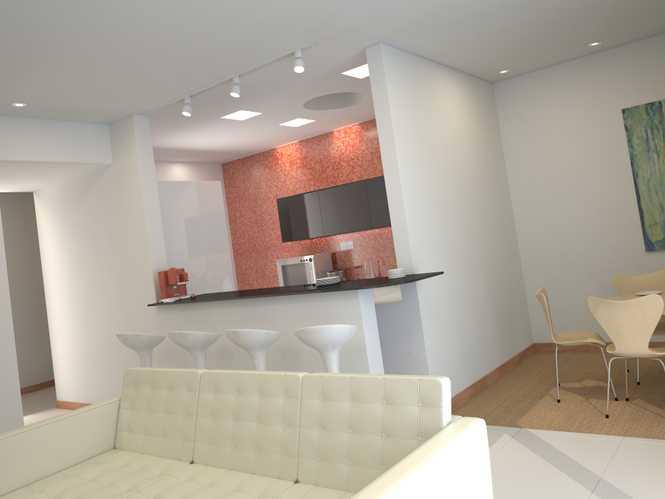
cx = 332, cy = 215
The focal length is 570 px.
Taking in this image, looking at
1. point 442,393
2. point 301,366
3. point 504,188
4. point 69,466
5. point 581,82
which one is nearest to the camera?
point 442,393

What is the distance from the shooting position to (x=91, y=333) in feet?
22.0

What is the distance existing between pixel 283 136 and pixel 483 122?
300 centimetres

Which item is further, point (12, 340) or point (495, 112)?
point (495, 112)

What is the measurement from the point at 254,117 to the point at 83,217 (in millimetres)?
2312

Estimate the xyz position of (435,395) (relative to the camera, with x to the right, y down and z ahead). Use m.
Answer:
(0.43, 0.75, 2.40)

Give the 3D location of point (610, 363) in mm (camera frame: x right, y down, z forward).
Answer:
(2055, 1095, 4256)

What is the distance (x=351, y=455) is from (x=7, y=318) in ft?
13.4

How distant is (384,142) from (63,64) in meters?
2.61

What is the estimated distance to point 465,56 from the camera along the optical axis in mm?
5637

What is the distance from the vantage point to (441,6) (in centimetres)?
431

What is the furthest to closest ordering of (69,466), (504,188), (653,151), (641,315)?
1. (504,188)
2. (653,151)
3. (641,315)
4. (69,466)

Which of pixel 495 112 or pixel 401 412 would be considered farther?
pixel 495 112

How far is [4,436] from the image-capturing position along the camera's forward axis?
10.5ft

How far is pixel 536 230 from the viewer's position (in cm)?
662

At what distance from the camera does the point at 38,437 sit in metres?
3.34

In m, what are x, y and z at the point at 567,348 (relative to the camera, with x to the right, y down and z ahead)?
(2.64, 1.49, 6.46)

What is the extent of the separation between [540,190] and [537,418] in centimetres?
293

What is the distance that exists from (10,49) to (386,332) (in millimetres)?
3598

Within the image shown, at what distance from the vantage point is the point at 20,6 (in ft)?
11.1

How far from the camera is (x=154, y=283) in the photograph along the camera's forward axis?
5.93m

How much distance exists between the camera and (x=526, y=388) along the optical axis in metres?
5.29

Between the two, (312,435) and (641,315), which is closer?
(312,435)
